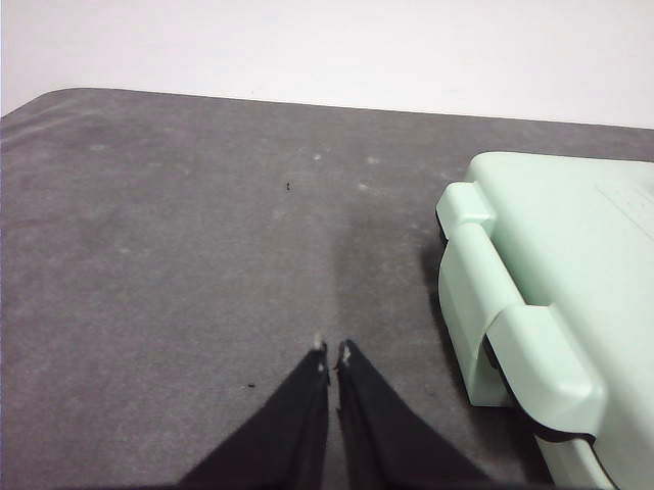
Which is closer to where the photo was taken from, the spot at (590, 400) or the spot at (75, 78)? In this photo, of the spot at (590, 400) and the spot at (75, 78), the one closer to the camera is the spot at (590, 400).
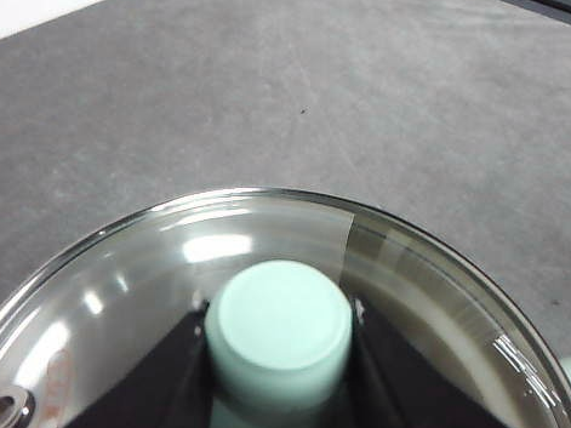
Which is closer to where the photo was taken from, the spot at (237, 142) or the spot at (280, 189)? In this photo, of the spot at (237, 142) and the spot at (280, 189), the one closer to the camera is the spot at (280, 189).
